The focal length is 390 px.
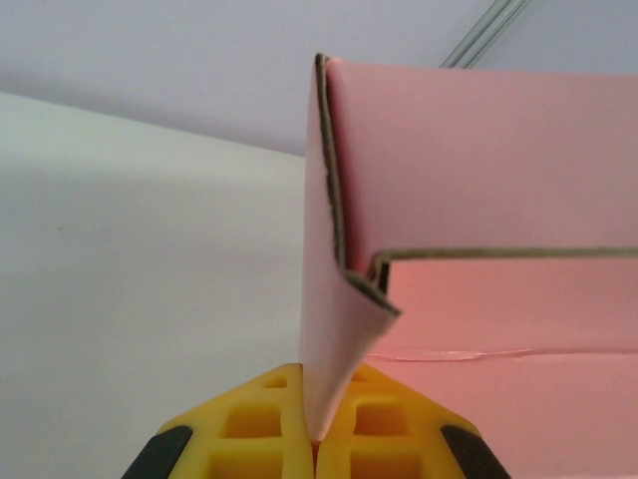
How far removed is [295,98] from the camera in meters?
0.589

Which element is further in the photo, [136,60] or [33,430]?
[136,60]

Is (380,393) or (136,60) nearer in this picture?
(380,393)

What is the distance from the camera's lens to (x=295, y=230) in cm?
51.4

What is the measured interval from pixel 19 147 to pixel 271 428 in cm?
39.2

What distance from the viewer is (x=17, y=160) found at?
1.092 feet

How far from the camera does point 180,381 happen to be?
290 millimetres

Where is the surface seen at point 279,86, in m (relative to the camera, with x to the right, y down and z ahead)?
(-0.051, -0.218, 0.555)

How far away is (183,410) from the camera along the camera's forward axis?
0.278m

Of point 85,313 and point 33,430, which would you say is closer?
point 33,430

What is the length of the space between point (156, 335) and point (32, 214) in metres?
0.139

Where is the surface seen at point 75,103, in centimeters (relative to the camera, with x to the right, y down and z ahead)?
(-26.7, -15.1, 43.0)

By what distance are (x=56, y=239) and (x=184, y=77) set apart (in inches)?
10.22

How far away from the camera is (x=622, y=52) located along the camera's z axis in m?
0.534

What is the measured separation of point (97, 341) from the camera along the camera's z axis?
0.273m

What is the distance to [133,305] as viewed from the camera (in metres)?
0.308

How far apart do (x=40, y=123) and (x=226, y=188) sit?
198mm
